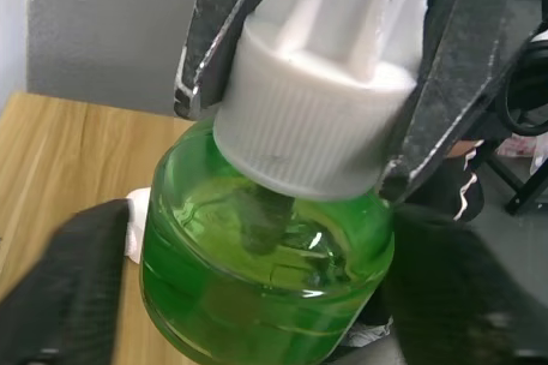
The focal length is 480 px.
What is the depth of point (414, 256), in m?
0.069
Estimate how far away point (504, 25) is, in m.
0.066
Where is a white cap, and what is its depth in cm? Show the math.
Pixel: (330, 47)
Edge pixels: (258, 6), (420, 56)
Size in the image = √((420 - 258)² + (56 - 6)²) = 170 px
Real size ≈ 2.3 cm
Depth = focal length · real size / size in the image = 480 · 2.3 / 170 = 6.5 cm
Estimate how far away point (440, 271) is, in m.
0.069
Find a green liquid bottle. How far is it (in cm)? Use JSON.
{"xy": [258, 276], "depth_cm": 7.8}
